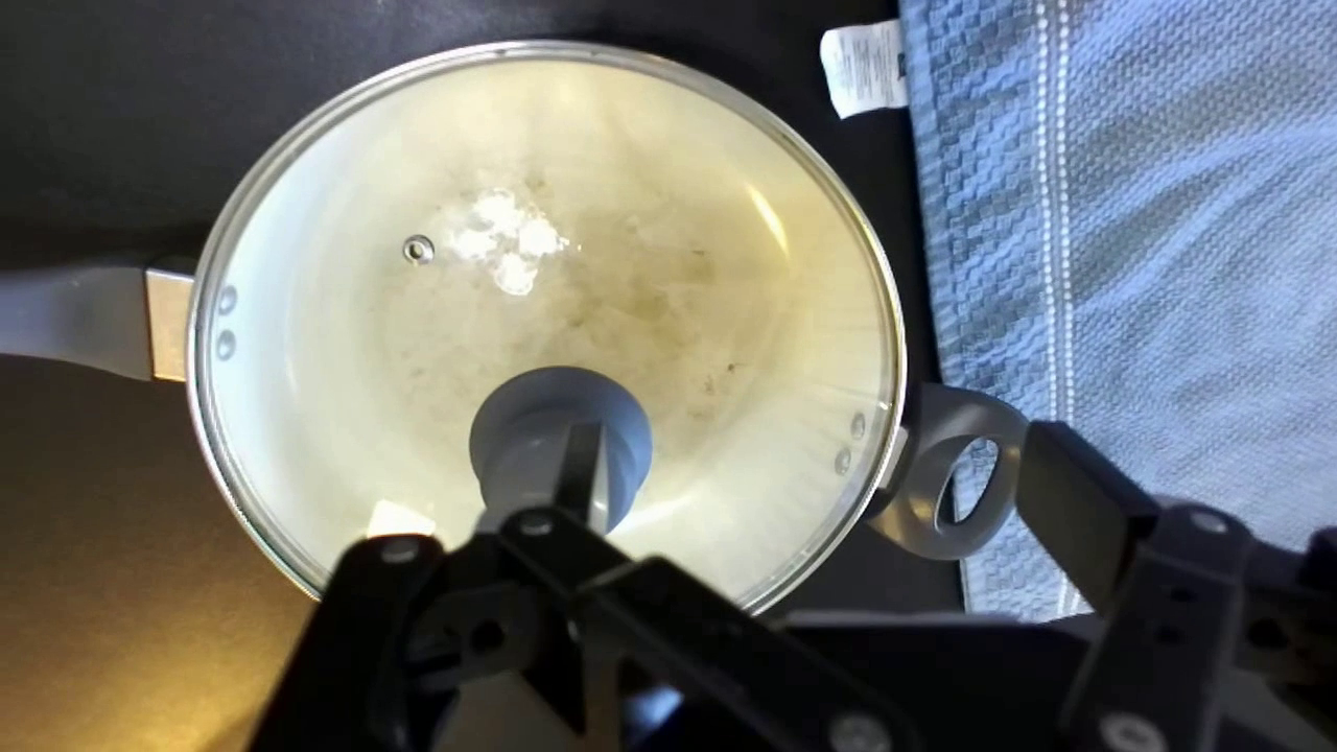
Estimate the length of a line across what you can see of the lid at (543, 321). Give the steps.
Physical size ≈ 25.5 cm
Edges: (194, 308), (901, 335)
Size in the image = √((901 − 194)² + (335 − 308)²) = 708 px
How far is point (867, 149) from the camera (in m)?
0.334
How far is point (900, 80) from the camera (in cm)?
31.7
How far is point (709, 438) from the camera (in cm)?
38.1
